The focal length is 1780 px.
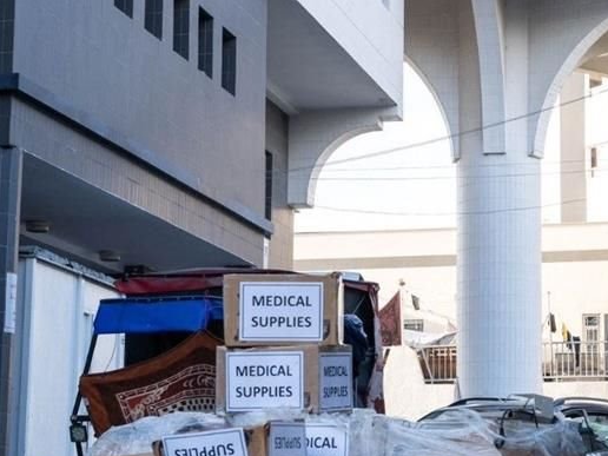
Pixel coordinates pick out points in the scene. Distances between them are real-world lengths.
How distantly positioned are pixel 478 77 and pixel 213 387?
83.1ft

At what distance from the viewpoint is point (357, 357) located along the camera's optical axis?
1583 centimetres

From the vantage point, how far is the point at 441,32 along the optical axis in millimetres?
40660

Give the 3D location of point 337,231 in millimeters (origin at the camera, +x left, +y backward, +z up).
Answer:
(-1185, -62645, -125)

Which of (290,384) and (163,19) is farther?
(163,19)

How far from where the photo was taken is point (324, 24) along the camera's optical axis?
96.8 ft

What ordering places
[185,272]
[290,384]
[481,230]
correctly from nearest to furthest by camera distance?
[290,384] < [185,272] < [481,230]

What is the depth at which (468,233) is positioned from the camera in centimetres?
3844

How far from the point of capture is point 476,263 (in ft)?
125

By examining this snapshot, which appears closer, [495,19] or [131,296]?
[131,296]

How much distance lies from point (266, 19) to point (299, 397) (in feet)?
60.1

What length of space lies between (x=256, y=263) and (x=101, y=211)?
530 cm

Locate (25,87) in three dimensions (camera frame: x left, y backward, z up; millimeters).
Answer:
(2913, -18633, 1466)

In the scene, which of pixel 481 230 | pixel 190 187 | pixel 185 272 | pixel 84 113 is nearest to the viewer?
pixel 185 272

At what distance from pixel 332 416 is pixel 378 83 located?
75.4 feet

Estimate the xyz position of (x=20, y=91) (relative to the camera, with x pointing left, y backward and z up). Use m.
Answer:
(2.95, -18.56, 1.42)

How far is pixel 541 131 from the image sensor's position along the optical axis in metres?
39.3

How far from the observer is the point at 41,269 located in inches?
761

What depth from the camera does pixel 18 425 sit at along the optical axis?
1908cm

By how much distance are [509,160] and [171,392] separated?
948 inches

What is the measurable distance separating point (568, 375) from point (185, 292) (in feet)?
120

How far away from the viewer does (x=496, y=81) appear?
39.1m

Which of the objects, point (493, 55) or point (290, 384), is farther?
point (493, 55)
